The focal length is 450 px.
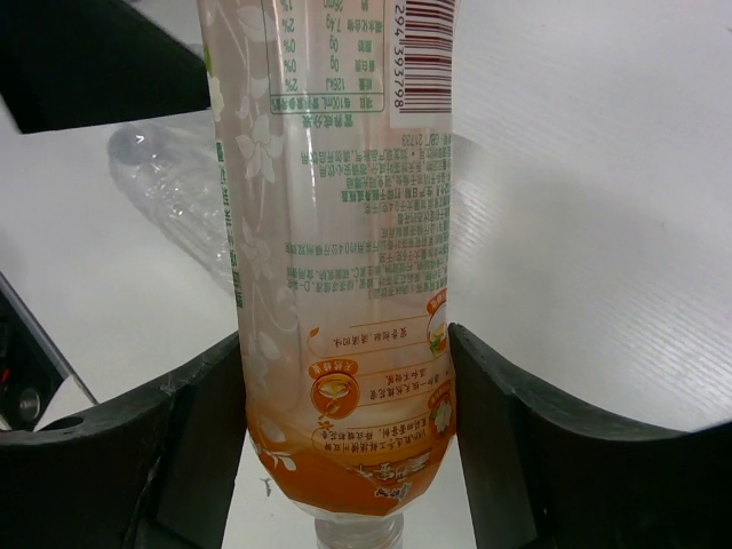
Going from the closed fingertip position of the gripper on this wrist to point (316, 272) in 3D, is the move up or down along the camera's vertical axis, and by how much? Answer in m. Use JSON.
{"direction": "up", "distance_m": 0.020}

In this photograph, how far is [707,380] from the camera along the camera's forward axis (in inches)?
8.59

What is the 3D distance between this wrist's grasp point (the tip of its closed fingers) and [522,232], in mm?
154

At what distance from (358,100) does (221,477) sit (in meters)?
0.09

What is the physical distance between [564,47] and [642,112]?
0.06 m

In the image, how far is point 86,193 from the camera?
1.415 feet

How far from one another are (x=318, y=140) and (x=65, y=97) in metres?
0.11

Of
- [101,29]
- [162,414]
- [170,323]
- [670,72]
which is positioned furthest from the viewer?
[170,323]

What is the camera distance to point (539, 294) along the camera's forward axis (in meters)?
0.26

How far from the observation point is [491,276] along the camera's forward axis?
267 millimetres

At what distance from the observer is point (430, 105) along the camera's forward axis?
0.10 metres

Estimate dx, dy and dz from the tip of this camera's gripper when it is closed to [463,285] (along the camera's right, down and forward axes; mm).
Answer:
(63, -15, 124)

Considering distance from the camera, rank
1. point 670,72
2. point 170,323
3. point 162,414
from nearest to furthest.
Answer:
1. point 162,414
2. point 670,72
3. point 170,323

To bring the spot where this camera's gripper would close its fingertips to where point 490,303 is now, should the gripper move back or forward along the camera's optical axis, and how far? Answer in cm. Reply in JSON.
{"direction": "forward", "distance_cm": 11.6}

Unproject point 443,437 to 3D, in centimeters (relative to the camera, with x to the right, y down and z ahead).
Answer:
(2.0, 4.2, 11.9)

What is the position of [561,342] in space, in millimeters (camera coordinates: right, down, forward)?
(106, 36, 247)

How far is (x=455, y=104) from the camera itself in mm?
289

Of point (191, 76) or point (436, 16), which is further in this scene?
point (191, 76)

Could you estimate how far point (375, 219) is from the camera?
0.10 metres

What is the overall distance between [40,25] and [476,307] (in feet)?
0.76

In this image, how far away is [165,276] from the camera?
1.233 ft

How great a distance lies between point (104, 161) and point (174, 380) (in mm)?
410

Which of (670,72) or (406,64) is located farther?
(670,72)

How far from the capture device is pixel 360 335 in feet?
0.34

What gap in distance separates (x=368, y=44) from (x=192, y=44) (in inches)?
14.58

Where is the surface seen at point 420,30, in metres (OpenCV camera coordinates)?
(0.011, -0.051, 0.092)

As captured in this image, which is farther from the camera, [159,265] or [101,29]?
[159,265]
